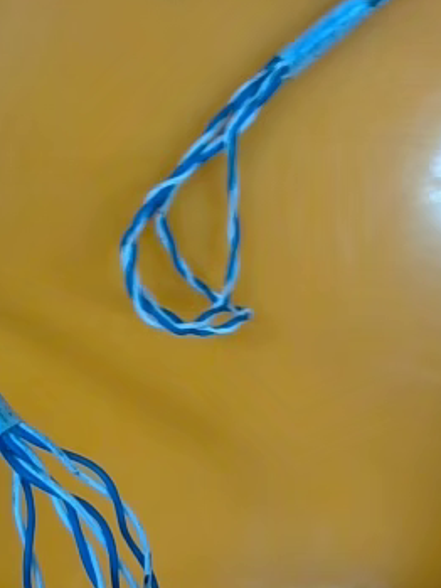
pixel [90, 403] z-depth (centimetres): 15
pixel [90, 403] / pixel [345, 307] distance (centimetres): 6
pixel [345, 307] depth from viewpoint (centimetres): 15
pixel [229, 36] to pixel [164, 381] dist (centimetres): 7
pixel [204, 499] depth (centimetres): 16
